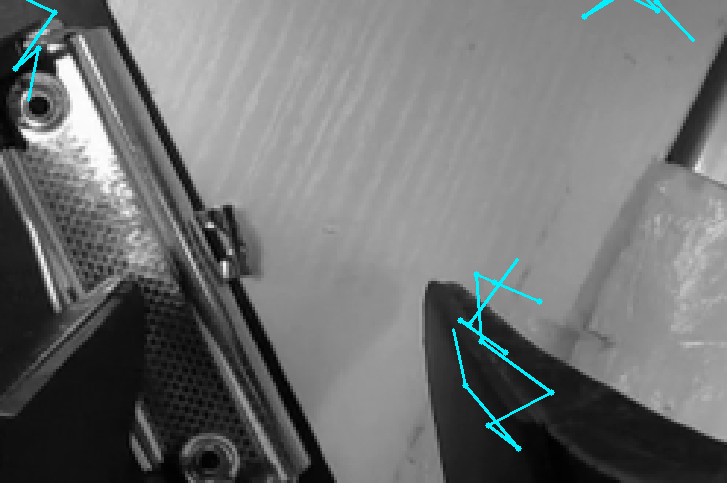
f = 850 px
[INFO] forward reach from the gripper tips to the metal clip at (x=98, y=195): 0.013 m
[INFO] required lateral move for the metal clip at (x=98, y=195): left
